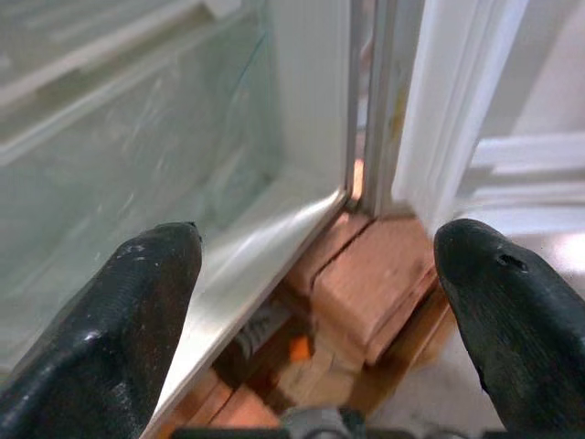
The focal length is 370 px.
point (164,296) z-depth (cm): 7.5
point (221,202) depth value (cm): 42.9
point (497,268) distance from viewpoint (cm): 7.4
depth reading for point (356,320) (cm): 44.5
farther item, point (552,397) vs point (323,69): point (323,69)
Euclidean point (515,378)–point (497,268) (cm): 2.1
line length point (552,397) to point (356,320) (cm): 39.5
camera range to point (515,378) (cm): 7.1
